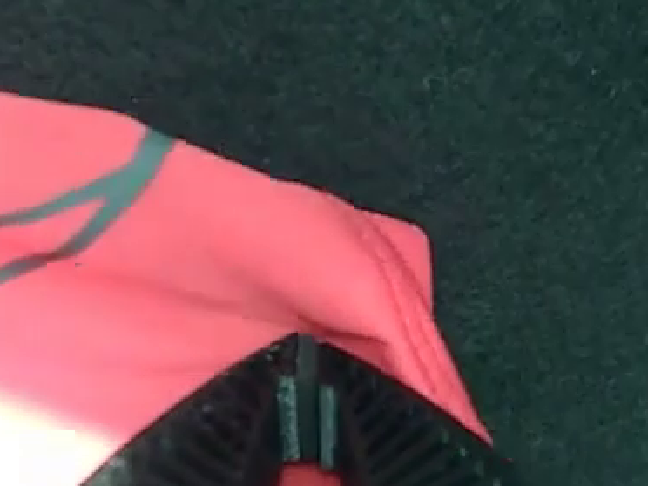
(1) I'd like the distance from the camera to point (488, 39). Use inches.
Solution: 5.3 inches
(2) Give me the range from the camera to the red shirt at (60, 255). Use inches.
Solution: 5.0 inches
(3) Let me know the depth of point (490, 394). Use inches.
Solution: 5.8 inches
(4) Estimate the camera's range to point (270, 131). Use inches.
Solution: 5.4 inches
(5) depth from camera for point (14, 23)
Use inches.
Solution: 5.2 inches
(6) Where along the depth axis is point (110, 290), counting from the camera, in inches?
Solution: 5.0 inches
